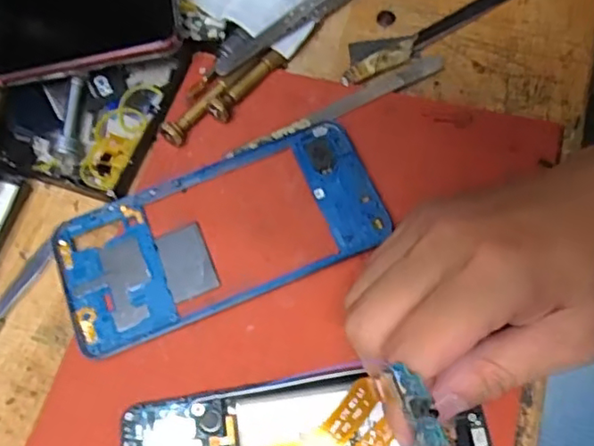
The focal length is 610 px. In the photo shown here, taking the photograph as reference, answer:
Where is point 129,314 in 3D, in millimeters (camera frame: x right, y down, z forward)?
(-79, 43, 288)

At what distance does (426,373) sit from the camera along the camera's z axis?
21.7cm

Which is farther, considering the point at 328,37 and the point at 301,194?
the point at 328,37

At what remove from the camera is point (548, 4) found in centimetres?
35.0

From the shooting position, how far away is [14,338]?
29.3 cm

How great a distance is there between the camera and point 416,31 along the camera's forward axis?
0.350 m

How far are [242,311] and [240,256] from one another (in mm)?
28

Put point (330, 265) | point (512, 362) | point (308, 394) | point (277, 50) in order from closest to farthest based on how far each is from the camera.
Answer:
point (512, 362) < point (308, 394) < point (330, 265) < point (277, 50)

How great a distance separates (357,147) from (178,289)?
11.5 cm

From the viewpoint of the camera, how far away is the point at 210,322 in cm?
28.5

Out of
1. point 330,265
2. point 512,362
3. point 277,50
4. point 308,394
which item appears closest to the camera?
point 512,362

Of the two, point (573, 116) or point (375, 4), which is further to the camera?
point (375, 4)

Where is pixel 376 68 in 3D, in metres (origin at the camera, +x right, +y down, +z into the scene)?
(0.044, -0.085, 0.334)

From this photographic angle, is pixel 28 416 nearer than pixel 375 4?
Yes

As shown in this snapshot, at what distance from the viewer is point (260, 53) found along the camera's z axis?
1.095 ft

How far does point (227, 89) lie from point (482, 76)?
0.140 meters

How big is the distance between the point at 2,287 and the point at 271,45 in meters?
0.190

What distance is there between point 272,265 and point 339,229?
0.037m

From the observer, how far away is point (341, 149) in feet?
1.021

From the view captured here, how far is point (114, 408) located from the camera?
0.270m

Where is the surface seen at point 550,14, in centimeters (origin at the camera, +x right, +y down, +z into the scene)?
(14.5, -11.9, 34.8)

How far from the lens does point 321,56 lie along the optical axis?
13.61 inches

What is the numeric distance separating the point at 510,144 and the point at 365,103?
3.06 inches
